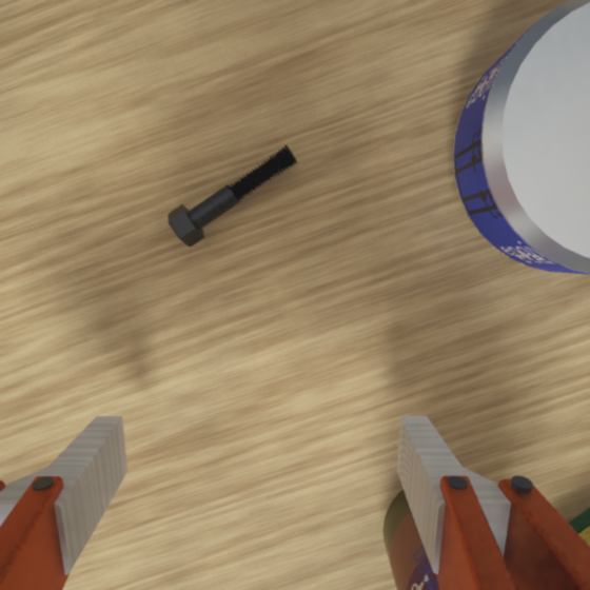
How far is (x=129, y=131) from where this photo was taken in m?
0.169

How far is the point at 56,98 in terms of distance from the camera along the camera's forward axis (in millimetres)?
168

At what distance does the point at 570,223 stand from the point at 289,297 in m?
0.094

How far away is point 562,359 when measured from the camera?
6.88 inches

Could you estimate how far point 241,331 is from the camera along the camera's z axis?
0.175 metres

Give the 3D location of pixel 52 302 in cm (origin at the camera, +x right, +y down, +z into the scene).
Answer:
(-9.3, 0.3, 17.5)

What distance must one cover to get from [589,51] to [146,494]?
0.212 m

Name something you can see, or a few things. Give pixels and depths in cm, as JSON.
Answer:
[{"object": "bolt", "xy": [225, 198], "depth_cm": 16.1}]

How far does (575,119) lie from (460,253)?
56 mm

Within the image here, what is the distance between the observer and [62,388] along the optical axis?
0.178 meters

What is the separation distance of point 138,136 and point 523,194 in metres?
0.132

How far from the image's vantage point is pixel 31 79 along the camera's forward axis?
0.550 ft

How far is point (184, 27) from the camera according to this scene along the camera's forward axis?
0.543ft

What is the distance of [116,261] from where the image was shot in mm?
173

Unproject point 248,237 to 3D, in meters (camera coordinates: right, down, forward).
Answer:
(-0.018, -0.022, 0.172)
